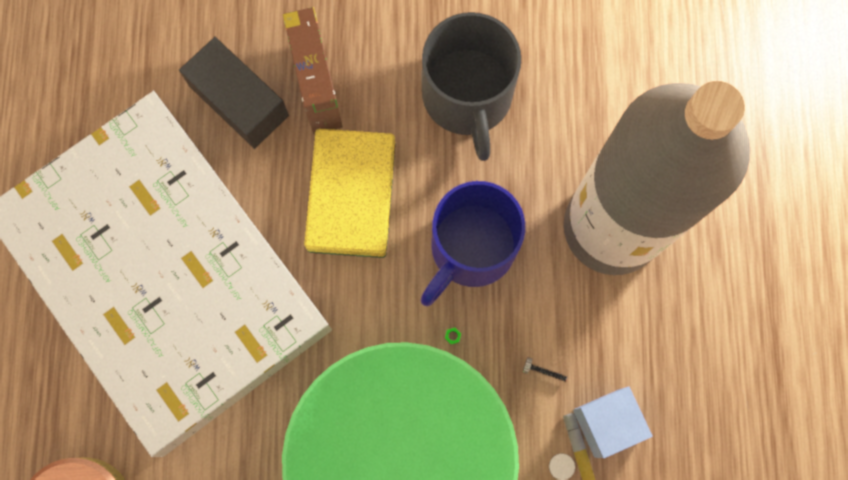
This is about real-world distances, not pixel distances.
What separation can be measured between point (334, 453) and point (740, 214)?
1.343 ft

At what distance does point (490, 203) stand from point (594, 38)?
192mm

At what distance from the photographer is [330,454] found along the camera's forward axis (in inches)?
31.82

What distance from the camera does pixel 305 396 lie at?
76.6 cm

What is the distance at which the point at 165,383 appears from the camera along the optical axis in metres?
0.793

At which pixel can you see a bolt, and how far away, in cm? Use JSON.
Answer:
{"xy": [542, 370], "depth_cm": 82.7}

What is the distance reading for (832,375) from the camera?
0.836 m

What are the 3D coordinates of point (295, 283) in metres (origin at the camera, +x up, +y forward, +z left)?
(-0.036, 0.810, 0.106)

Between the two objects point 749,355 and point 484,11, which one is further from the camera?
point 484,11

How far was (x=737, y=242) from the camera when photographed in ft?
2.821

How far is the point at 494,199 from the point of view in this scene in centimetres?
82.4

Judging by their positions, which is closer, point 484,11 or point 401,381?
point 401,381

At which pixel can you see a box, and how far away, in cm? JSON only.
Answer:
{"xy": [156, 275], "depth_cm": 81.1}

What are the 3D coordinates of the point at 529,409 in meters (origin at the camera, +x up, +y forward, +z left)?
(-0.143, 0.829, -0.089)

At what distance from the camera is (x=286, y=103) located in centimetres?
88.5

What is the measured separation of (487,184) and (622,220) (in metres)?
0.137

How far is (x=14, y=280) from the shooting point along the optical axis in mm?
851

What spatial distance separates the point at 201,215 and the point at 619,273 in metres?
0.359

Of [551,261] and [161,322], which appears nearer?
[161,322]
